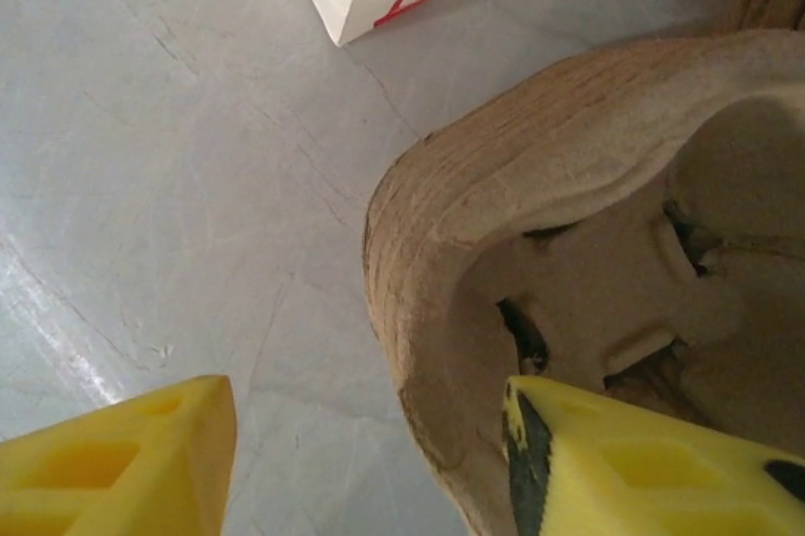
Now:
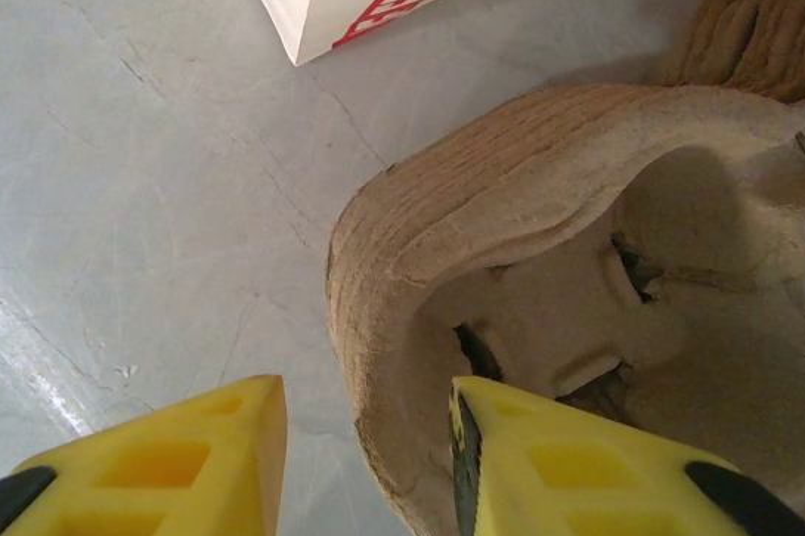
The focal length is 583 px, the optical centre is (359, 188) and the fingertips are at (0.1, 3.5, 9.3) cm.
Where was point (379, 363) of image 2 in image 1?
[423, 330]
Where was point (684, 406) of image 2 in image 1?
[745, 385]
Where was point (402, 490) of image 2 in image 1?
[449, 465]
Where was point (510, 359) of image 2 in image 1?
[556, 335]
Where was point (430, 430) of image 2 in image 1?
[477, 404]
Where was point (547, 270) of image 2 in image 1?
[594, 242]
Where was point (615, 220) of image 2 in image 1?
[667, 187]
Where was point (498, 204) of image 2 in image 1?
[549, 159]
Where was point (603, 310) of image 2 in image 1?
[655, 284]
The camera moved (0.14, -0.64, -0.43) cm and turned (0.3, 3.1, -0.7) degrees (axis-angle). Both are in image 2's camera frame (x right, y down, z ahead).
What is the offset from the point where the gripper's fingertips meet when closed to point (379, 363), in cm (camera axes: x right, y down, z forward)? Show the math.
Match in image 1: (423, 330)
Lens distortion: small
With the camera's turn undone = (423, 330) rotated by (-0.3, -3.1, 0.7) degrees = (390, 333)
Disparity in y = 333 - 363 = -30 px
Pixels from centre = 333 - 188 = 145 px
Depth = (focal length * move down - pixels from centre * move ahead) / disparity = (583 * (-0.64) - 145 * (-0.43)) / (-30) = (-373.12 - (-62.35)) / (-30) = -310.77 / (-30) = 10.4 cm
Right of the camera = (x - centre x) * depth / focal length = (379 - 359) * 10.4 / 583 = 0.4 cm
Down from the camera = (y - centre y) * depth / focal length = (363 - 188) * 10.4 / 583 = 3.1 cm
Offset = (right, down, depth) - fingertips = (0.4, 3.1, 10.4) - (0.1, 3.5, 9.3) = (0.3, -0.4, 1.1) cm
Between the fingers? maybe
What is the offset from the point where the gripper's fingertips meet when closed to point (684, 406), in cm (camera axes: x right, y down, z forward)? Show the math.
Match in image 1: (745, 385)
Lens distortion: small
With the camera's turn undone = (745, 385) rotated by (-0.3, -3.1, 0.7) degrees = (699, 386)
Disparity in y = 386 - 406 = -20 px
Pixels from centre = 386 - 188 = 198 px
Depth = (focal length * move down - pixels from centre * move ahead) / disparity = (583 * (-0.64) - 198 * (-0.43)) / (-20) = (-373.12 - (-85.14)) / (-20) = -287.98 / (-20) = 14.4 cm
Right of the camera = (x - centre x) * depth / focal length = (684 - 359) * 14.4 / 583 = 8.0 cm
Down from the camera = (y - centre y) * depth / focal length = (406 - 188) * 14.4 / 583 = 5.4 cm
Offset = (right, down, depth) - fingertips = (8.0, 5.4, 14.4) - (0.1, 3.5, 9.3) = (7.9, 1.9, 5.1) cm
Between the fingers? no
